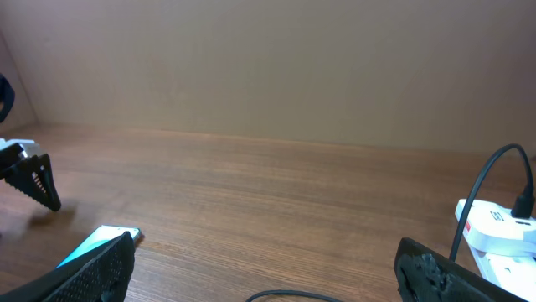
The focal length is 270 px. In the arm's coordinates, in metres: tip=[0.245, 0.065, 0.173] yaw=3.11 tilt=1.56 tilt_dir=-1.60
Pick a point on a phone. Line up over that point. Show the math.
Phone: at (106, 231)
Spot straight below the gripper: below the image
Offset right in the image ≈ -0.229 m
Offset up in the image ≈ 0.213 m
Image right, in the arm's axes = (cos(yaw), sin(yaw)) = (cos(3.11), sin(3.11)) = (-1.000, 0.032)
Image up, in the arm's axes = (-sin(yaw), cos(yaw)) = (-0.032, -1.000)
Move = offset right × image right + offset up × image up = -0.229 × (-1.000, 0.032) + 0.213 × (-0.032, -1.000) = (0.222, -0.220) m
New position = tip + move = (0.245, 0.065) + (0.222, -0.220) = (0.467, -0.155) m
Length of the move = √(0.222² + (-0.220)²) = 0.313 m
Lined up before the move (within 0.02 m)? 0.313 ≥ 0.02, so no
